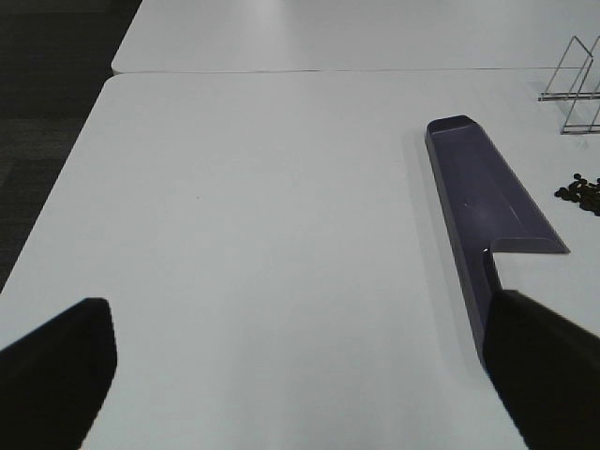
Input: Where in the image do you see the dustpan, and how far from the camera (in m)?
Output: column 483, row 202, 0.486 metres
